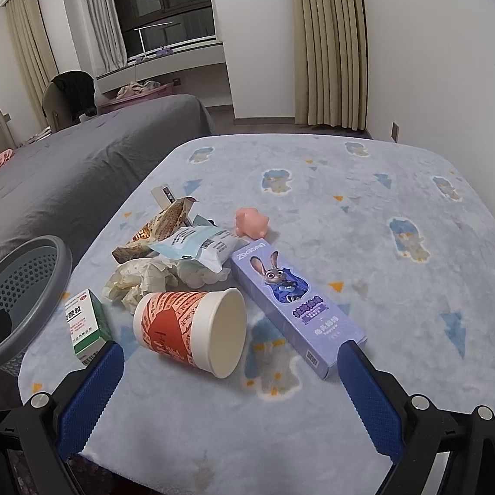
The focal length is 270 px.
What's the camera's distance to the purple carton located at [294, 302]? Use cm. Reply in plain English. The purple carton located at [294, 302] has a depth from the camera of 22.7 centimetres.
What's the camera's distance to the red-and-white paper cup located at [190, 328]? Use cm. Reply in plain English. The red-and-white paper cup located at [190, 328] has a depth from the camera of 18.7 centimetres.
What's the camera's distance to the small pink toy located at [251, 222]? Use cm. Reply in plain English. The small pink toy located at [251, 222] has a depth from the camera of 31.8 centimetres.
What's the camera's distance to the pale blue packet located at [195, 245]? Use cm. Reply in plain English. The pale blue packet located at [195, 245] has a depth from the camera of 25.1 centimetres.
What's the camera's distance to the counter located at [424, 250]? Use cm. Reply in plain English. The counter located at [424, 250] has a depth from the camera of 28.1 centimetres.
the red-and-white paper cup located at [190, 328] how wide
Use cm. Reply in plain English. The span of the red-and-white paper cup located at [190, 328] from edge to edge is 5.8 centimetres.
